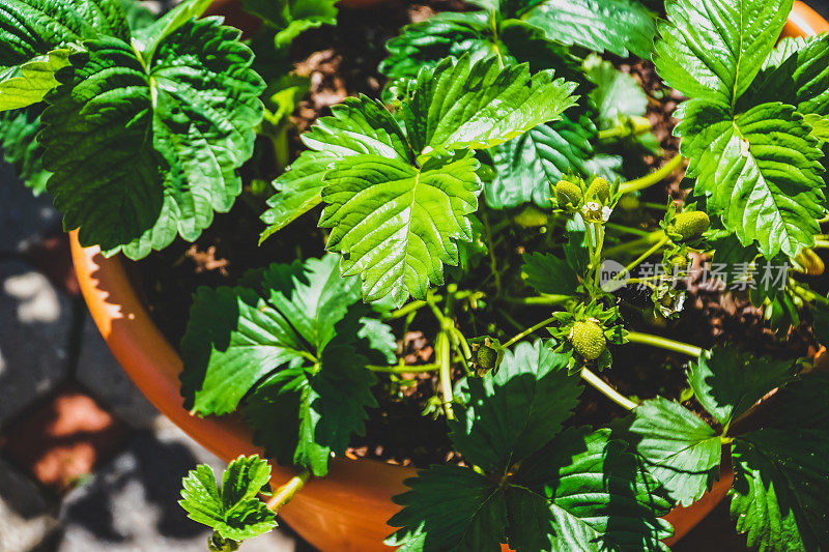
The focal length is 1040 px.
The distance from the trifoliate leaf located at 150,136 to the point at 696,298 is 269 mm.
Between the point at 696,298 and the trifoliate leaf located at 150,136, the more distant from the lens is the point at 696,298.
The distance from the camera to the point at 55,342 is 639 mm.
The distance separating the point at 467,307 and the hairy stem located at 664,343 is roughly 91 mm.
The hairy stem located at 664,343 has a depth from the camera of 458 mm.
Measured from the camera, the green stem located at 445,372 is 449 mm away.
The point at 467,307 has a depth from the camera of 485 mm.
